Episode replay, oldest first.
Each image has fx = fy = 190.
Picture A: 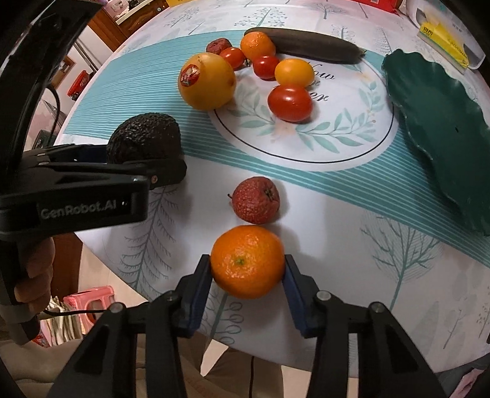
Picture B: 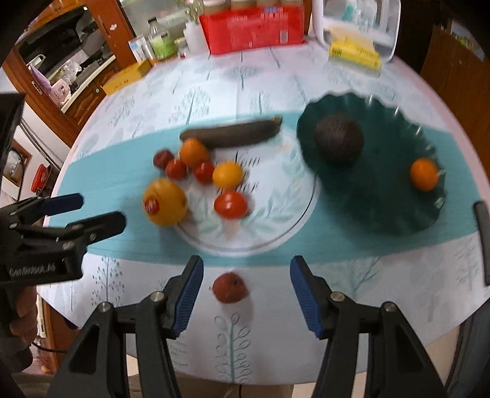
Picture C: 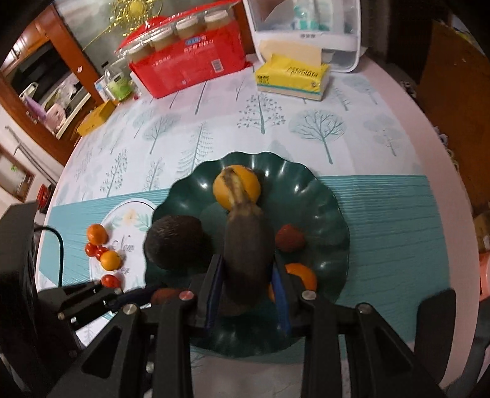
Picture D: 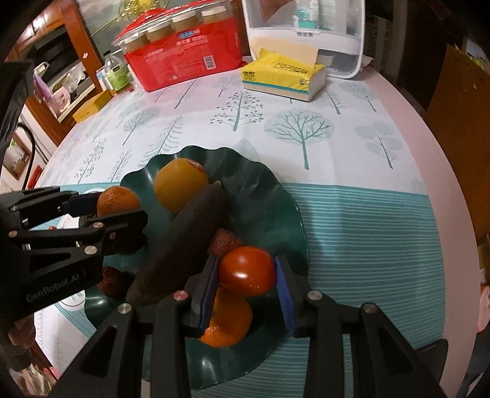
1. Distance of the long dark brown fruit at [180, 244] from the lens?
About 12.6 cm.
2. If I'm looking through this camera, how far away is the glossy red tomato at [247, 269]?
The camera is 10.3 cm from the glossy red tomato at [247, 269].
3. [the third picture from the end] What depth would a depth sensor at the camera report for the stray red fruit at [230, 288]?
15.7 cm or so.
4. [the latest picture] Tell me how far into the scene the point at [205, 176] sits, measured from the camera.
It's about 17.3 cm away.
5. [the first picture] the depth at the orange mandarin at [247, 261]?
Somewhere near 9.7 cm.
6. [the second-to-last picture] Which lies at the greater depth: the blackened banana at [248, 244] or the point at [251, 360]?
the point at [251, 360]
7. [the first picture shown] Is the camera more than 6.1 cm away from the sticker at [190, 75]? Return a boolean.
true
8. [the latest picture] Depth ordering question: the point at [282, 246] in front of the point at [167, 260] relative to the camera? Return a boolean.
false
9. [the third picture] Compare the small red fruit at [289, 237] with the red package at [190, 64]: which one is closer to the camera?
It looks like the small red fruit is nearer.
